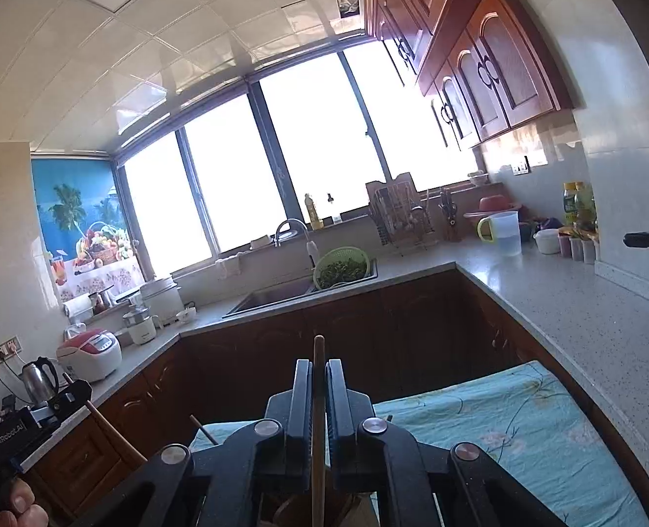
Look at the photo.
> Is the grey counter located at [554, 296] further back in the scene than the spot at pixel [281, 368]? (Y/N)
N.
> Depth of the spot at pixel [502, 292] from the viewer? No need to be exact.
Approximately 73cm.
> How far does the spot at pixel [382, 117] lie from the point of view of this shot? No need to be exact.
Approximately 176cm.
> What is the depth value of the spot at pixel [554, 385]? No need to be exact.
Approximately 39cm.
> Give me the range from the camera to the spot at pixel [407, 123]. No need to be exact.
Approximately 175cm.
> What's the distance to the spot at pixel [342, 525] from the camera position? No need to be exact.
Approximately 19cm.
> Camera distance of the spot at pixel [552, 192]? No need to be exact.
Approximately 102cm.
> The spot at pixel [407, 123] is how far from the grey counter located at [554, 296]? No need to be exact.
Approximately 151cm.
